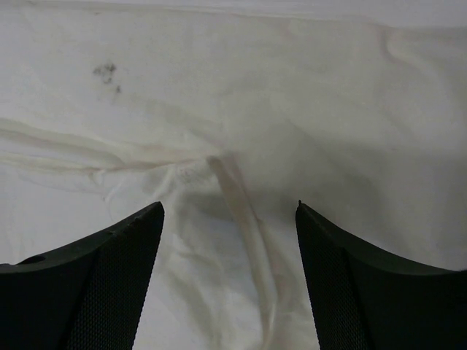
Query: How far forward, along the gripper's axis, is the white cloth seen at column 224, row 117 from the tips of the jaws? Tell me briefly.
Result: Approx. 1.8 in.
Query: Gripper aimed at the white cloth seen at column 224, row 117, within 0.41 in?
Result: No
